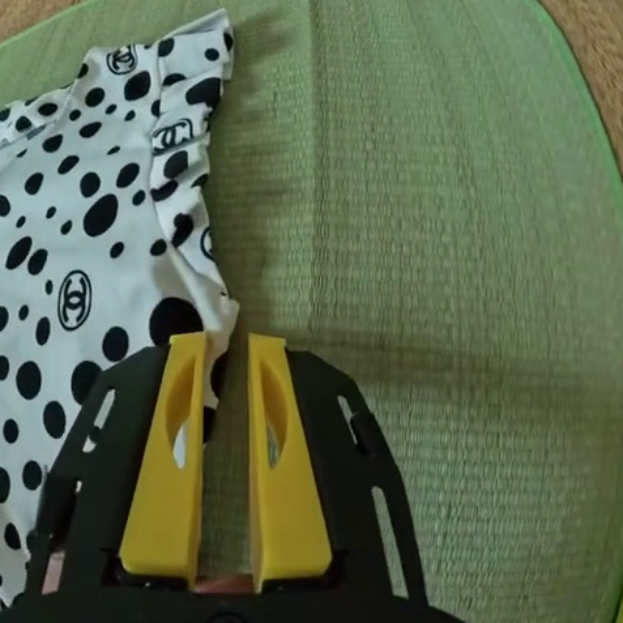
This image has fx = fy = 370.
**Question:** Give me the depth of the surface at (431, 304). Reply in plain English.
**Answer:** 193 mm, roughly.

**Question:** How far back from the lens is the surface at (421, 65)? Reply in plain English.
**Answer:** It's roughly 230 mm from the lens.

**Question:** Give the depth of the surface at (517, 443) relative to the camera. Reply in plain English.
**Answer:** The camera is 173 mm from the surface at (517, 443).

